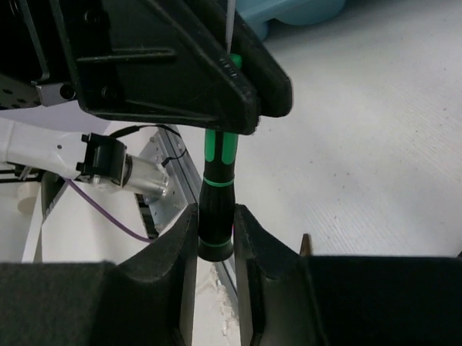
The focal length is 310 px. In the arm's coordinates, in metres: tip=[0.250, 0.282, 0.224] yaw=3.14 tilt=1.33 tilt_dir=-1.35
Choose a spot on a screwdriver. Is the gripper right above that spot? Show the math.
Screwdriver: pixel (219, 184)
Going straight down, the gripper lands at: (374, 250)
Offset right in the picture ≈ 0.020 m (measured parallel to the ground, though from here the point appears left of the landing spot)
Offset up in the picture ≈ 0.004 m
Picture right, in the arm's axes = (cos(yaw), sin(yaw)) = (cos(3.14), sin(3.14)) = (-1.000, 0.002)
Picture up, in the arm's axes = (-sin(yaw), cos(yaw)) = (-0.002, -1.000)
Move = offset right × picture right + offset up × picture up = 0.020 × (-1.000, 0.002) + 0.004 × (-0.002, -1.000) = (-0.020, -0.004) m
Target = tip + move = (0.250, 0.282) + (-0.020, -0.004) = (0.230, 0.278) m
Distance to move = √((-0.020)² + (-0.004)²) = 0.02040 m
Lined up (within 0.02 m)? 0.02040 ≥ 0.02, so no
